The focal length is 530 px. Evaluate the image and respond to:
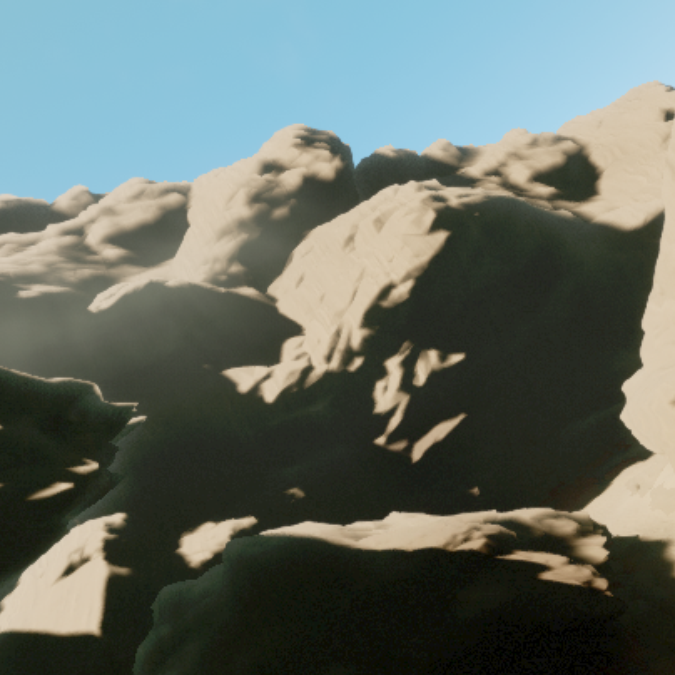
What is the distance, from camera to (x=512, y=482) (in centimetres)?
5006

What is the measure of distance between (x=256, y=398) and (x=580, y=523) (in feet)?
125

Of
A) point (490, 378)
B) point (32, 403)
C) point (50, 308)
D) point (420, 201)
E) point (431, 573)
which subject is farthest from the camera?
point (50, 308)

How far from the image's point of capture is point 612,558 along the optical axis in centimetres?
2354

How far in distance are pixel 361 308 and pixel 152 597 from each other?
32.1 metres

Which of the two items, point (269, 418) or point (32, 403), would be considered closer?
point (32, 403)

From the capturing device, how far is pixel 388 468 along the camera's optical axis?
50134 mm

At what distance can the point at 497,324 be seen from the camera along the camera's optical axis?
5693cm

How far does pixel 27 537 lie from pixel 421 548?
1301 centimetres

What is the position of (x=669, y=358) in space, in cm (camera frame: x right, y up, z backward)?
(1885, -119, -2837)

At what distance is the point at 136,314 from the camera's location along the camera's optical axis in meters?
66.7

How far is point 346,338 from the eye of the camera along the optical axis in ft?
188

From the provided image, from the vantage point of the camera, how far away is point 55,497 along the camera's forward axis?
37.6 ft

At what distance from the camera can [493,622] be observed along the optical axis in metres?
15.1

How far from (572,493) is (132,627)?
3996cm

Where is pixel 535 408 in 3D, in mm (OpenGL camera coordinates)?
(20905, -7514, -53656)

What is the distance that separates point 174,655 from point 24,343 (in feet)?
169

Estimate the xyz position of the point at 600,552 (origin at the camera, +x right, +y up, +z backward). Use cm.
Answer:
(1091, -889, -2032)

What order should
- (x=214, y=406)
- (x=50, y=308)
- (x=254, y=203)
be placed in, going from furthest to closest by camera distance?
(x=254, y=203) > (x=50, y=308) > (x=214, y=406)

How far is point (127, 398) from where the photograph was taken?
2310 inches

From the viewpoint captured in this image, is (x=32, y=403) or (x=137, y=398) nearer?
(x=32, y=403)

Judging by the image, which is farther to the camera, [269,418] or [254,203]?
[254,203]

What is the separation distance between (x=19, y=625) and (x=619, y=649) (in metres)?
36.8
